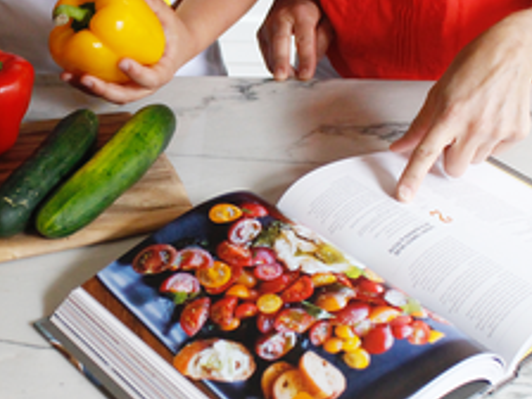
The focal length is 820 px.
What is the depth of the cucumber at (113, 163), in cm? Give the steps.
Opposite edges: (43, 236), (172, 111)
True size ≈ 20.4 cm
Size in pixels = √((172 − 43)² + (236 − 111)²) = 180 px
Depth = focal length × true size / size in pixels = 820 × 20.4 / 180 = 92.9 cm
